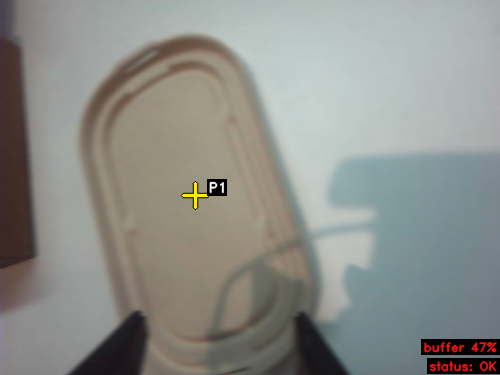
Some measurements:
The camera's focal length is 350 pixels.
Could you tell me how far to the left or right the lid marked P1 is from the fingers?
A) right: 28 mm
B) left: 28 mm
B
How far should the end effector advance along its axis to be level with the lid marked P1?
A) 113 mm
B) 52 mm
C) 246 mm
A
